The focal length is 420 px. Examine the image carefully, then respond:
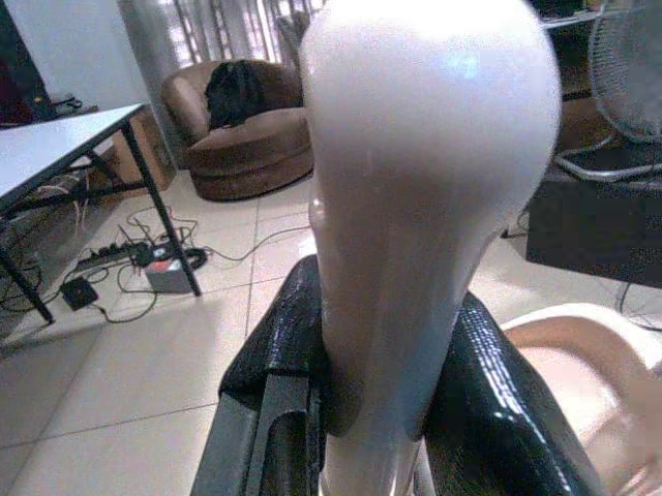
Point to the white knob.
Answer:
(415,196)

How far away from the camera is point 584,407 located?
516 millimetres

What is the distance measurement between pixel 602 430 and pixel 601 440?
0.038ft

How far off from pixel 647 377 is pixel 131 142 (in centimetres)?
120.9

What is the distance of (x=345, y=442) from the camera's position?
75 mm

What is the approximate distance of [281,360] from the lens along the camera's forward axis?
5.9cm

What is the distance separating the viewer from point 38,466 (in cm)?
95.6

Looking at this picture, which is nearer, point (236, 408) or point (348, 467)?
point (236, 408)

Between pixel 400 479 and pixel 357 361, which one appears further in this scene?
pixel 400 479

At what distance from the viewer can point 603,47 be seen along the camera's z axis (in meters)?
0.939

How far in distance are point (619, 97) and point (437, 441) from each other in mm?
1186

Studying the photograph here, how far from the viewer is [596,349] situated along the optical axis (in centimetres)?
51.9

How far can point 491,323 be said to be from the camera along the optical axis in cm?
6.8

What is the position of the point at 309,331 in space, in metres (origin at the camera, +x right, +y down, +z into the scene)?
(-0.004, 0.012, 0.063)

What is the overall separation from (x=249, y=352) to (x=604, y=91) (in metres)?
1.175

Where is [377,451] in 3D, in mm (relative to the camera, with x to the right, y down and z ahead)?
(7, 36, 74)

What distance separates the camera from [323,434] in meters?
0.060

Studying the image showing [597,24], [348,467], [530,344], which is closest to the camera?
[348,467]
